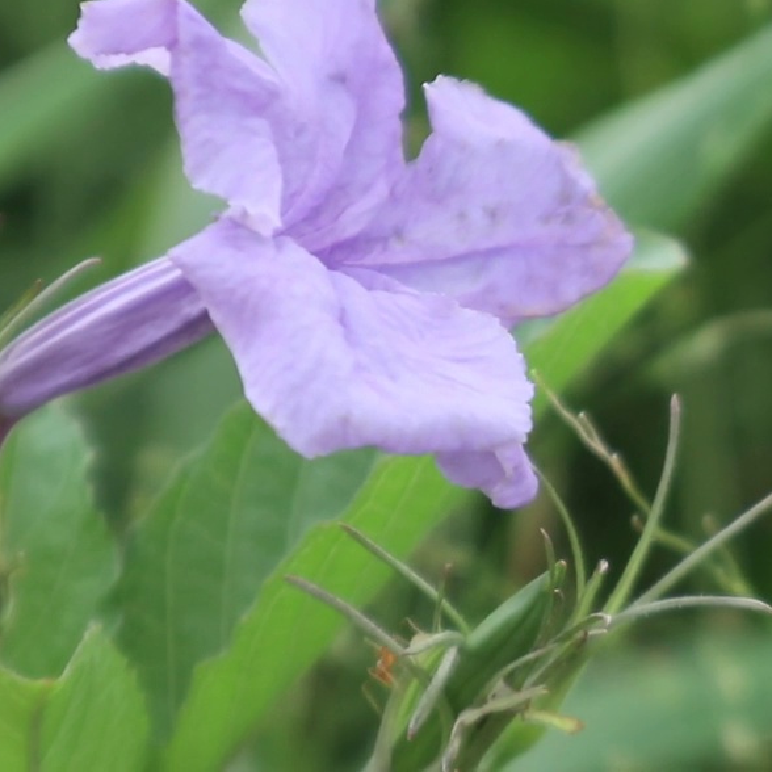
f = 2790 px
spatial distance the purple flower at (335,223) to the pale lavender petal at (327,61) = 1.3 cm
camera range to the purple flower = 21.3 cm
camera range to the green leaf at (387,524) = 23.2 cm
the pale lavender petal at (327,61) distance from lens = 20.9 cm
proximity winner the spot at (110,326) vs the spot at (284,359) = the spot at (284,359)
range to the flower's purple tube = 21.8 cm
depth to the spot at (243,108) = 20.0 cm
